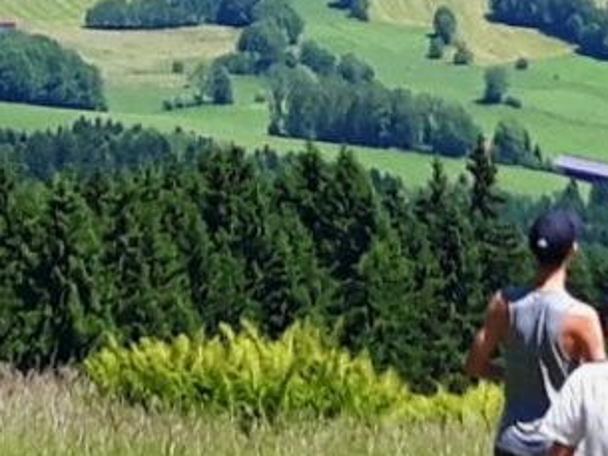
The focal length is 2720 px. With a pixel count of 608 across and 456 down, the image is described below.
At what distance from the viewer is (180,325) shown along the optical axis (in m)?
72.5

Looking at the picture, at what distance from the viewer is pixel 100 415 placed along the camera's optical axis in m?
16.5

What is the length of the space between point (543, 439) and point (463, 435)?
19.1ft

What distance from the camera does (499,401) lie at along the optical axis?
23.6m

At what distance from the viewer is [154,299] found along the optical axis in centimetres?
7325

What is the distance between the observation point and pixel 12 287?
77321mm

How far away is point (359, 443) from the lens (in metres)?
16.2

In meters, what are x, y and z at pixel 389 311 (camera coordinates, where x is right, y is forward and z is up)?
(2.41, 76.90, -2.37)

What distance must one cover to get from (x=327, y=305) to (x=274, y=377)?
56.9 metres

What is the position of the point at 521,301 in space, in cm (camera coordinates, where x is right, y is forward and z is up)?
(89, 1115, -30)

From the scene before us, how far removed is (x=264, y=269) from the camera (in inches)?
3096

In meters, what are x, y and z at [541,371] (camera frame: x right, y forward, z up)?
(0.97, 11.17, -0.59)

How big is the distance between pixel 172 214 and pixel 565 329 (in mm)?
67482

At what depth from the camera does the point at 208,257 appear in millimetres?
76513

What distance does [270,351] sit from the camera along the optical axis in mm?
20606
